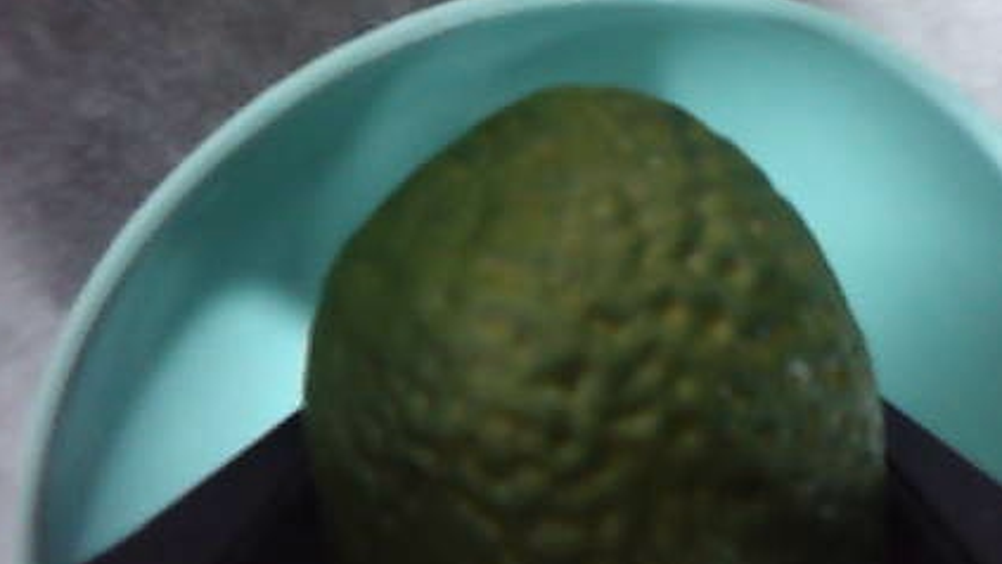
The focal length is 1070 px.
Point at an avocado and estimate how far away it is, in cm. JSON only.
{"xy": [598, 434], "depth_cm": 7.5}
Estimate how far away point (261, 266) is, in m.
0.134
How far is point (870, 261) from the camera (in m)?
0.148
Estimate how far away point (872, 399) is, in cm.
9.2
